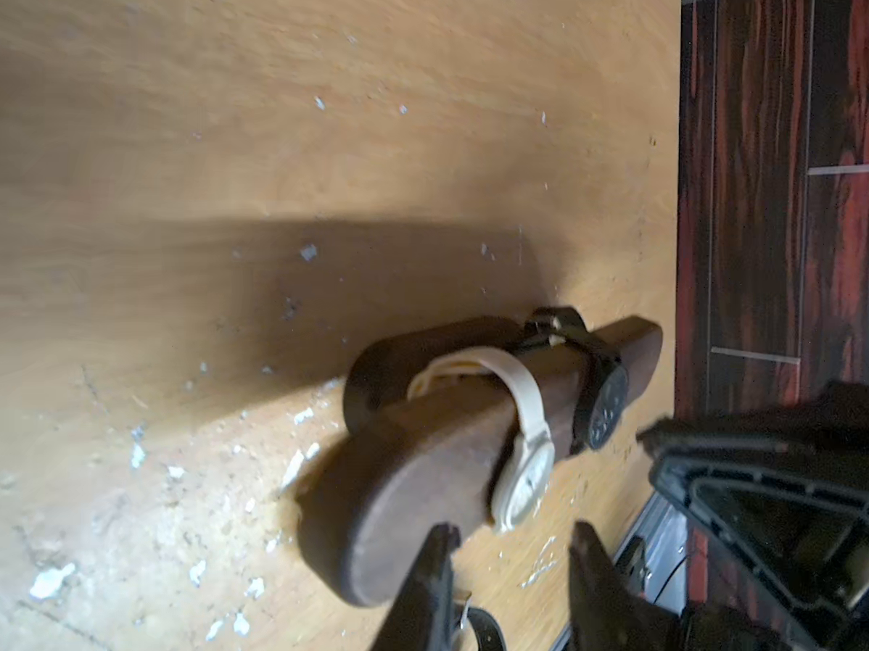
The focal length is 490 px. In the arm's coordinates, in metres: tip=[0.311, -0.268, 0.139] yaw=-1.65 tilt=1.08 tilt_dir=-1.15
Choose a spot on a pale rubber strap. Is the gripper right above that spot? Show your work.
Pale rubber strap: pixel (474, 362)
Where the gripper would land: (355, 492)
Offset right in the image ≈ 0.064 m
Offset up in the image ≈ 0.016 m
Image right, in the arm's axes = (cos(yaw), sin(yaw)) = (cos(-1.65), sin(-1.65)) = (-0.079, -0.997)
Image up, in the arm's axes = (-sin(yaw), cos(yaw)) = (0.997, -0.079)
Move = offset right × image right + offset up × image up = 0.064 × (-0.079, -0.997) + 0.016 × (0.997, -0.079) = (0.011, -0.065) m
Goal = tip + move = (0.311, -0.268) + (0.011, -0.065) = (0.322, -0.333) m
Distance to move = √(0.011² + (-0.065)²) = 0.066 m
Lined up (within 0.02 m)? 0.066 ≥ 0.02, so no
